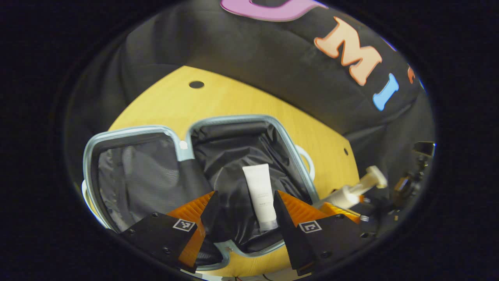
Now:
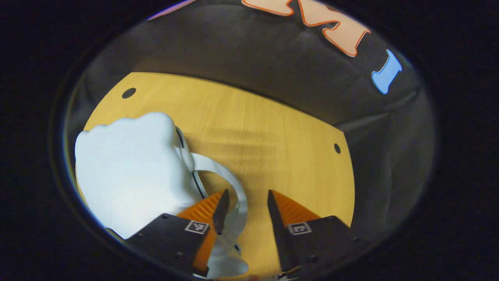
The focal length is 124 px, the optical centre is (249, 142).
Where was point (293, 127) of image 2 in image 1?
[319, 134]
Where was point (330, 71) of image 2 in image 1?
[345, 95]
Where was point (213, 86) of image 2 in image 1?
[265, 96]
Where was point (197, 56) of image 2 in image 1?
[263, 70]
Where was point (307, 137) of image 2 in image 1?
[327, 141]
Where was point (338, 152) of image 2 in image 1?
[347, 154]
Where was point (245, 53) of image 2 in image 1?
[298, 77]
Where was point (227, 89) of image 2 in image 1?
[276, 101]
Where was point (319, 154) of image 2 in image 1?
[336, 154]
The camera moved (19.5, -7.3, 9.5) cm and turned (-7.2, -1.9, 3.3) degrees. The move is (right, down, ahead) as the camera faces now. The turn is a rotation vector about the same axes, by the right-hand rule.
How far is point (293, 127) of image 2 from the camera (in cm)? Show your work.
Same point in image 1: (319, 134)
Lens distortion: too large to triangulate
Estimated depth ~ 41.4 cm
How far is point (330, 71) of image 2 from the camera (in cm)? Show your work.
Same point in image 1: (345, 95)
Lens distortion: too large to triangulate
Estimated depth ~ 25.9 cm
